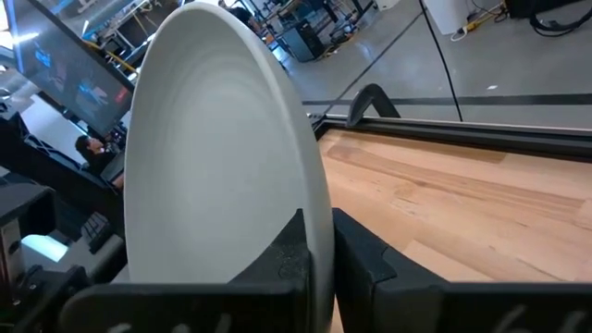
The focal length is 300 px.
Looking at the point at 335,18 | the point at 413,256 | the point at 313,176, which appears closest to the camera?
the point at 313,176

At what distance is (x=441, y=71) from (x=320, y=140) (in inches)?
77.12

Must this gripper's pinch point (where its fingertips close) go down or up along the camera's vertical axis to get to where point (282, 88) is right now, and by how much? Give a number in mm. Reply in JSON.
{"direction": "up", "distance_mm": 41}

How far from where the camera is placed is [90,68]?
0.81 m

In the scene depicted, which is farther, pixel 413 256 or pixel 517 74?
pixel 517 74

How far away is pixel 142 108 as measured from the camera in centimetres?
19.3

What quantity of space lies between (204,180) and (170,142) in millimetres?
40

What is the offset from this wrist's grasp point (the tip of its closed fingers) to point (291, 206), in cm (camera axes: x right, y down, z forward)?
(-1.1, -0.2, 1.7)

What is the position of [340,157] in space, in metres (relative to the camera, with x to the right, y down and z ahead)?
(0.082, -0.018, 0.515)

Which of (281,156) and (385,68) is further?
(385,68)

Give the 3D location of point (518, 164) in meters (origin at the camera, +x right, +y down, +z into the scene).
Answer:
(0.225, -0.004, 0.296)

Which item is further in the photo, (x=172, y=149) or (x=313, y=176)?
(x=172, y=149)

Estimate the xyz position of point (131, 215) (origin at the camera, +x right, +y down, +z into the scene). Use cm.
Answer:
(-11.4, 3.4, 21.0)

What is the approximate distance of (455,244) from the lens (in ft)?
0.92

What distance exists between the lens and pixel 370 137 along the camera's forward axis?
1.645ft

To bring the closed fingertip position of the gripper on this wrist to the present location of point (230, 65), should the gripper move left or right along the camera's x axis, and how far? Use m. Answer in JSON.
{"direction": "left", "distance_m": 0.040}

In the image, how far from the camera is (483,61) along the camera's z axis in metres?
1.93

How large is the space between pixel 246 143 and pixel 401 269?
0.337 ft

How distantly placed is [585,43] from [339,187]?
1.87m

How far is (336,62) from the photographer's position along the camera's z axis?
12.610 ft

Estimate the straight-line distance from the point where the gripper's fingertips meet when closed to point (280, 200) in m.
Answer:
0.03

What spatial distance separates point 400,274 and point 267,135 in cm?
8.9

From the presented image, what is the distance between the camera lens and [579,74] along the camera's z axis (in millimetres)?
1395

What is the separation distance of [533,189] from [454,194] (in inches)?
2.67

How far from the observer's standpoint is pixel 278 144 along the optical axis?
0.13 m

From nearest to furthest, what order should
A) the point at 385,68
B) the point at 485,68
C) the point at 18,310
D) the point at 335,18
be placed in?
the point at 18,310, the point at 485,68, the point at 385,68, the point at 335,18

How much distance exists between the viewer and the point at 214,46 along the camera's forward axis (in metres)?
0.14
